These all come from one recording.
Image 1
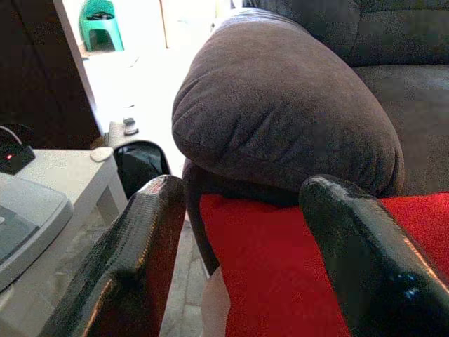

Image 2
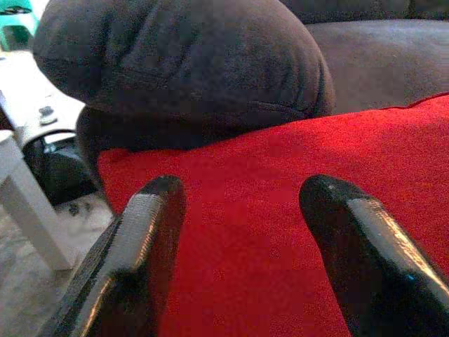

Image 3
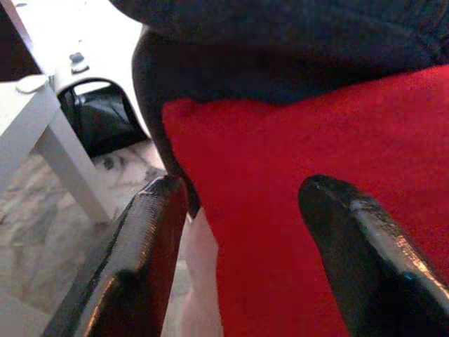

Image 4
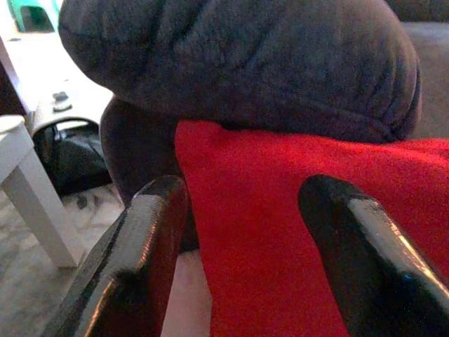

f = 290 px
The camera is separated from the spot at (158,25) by 14.0 centimetres.
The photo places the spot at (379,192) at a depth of 13.3 centimetres.
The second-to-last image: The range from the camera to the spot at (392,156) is 14.6 centimetres.
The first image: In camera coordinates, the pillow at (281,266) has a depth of 27.0 centimetres.
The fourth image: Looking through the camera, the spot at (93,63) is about 15.9 centimetres away.
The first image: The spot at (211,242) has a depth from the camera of 33.3 centimetres.
